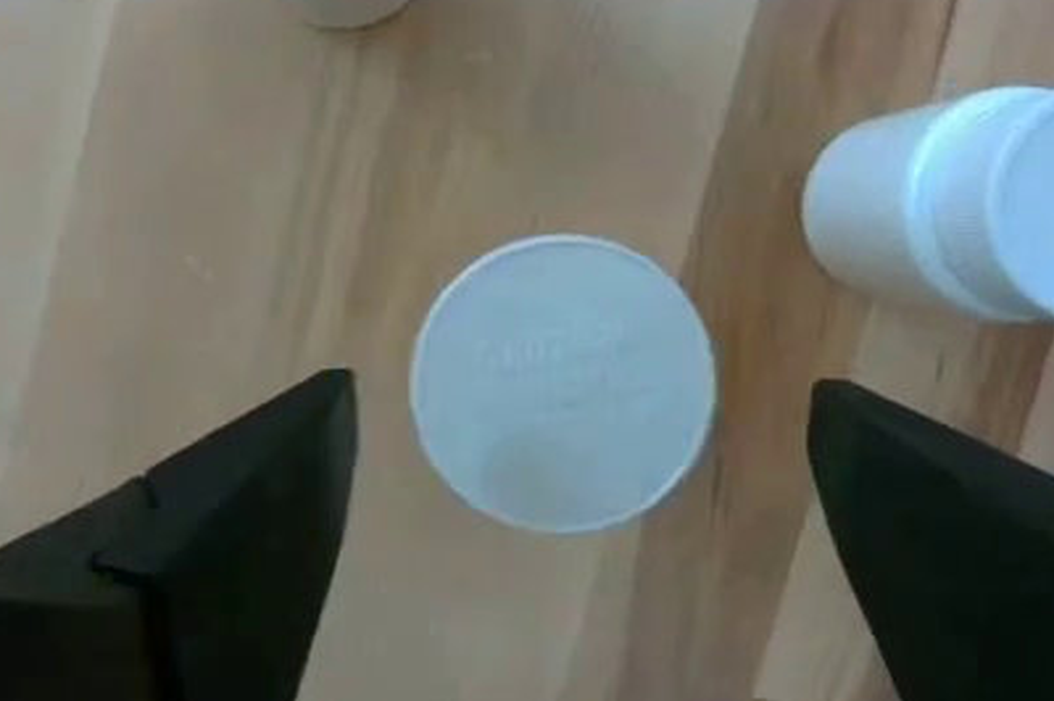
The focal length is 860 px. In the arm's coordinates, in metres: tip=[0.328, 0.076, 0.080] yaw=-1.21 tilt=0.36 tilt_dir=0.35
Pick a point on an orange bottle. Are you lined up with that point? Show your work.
Orange bottle: at (562, 383)
Where the gripper would land: (589, 405)
Error right in the picture ~ -0.004 m
Error up in the picture ~ 0.003 m
Picture right, in the arm's axes = (cos(yaw), sin(yaw)) = (cos(-1.21), sin(-1.21)) = (0.353, -0.936)
Picture up, in the arm's axes = (-sin(yaw), cos(yaw)) = (0.936, 0.353)
Move = error right * picture right + error up * picture up = -0.004 * (0.353, -0.936) + 0.003 * (0.936, 0.353) = (0.001, 0.005) m
Goal = tip + move = (0.328, 0.076) + (0.001, 0.005) = (0.329, 0.081) m
Distance to move = sqrt(0.001**2 + 0.005**2) = 0.005 m
Lined up (within 0.02 m)? 0.005 < 0.02, so yes
